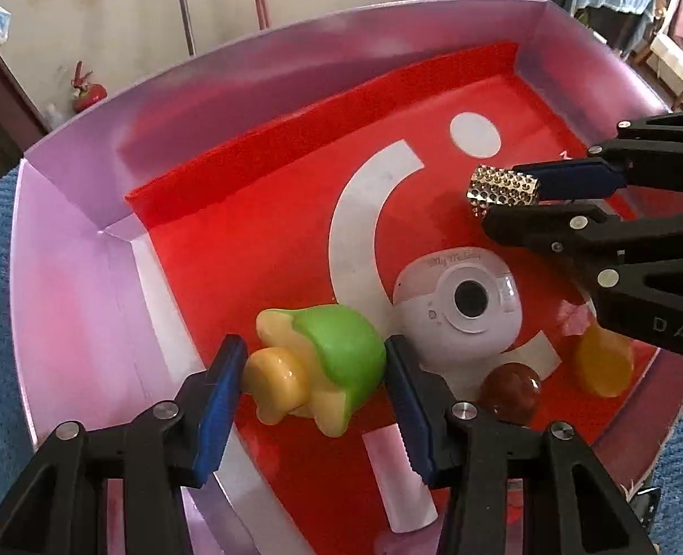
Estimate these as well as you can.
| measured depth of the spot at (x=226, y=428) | 3.4 inches |
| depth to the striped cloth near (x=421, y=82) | no striped cloth visible |
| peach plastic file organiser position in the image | not in frame |
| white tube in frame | yes |
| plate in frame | no |
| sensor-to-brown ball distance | 4.3 inches |
